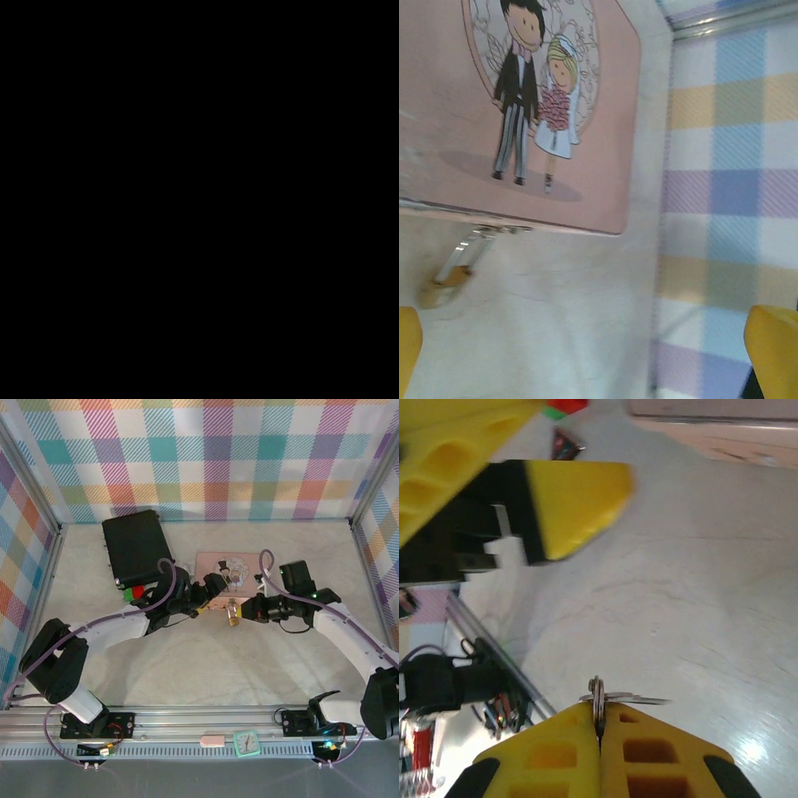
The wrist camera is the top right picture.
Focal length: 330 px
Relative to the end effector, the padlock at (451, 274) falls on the left.
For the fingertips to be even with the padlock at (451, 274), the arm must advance 4 inches.
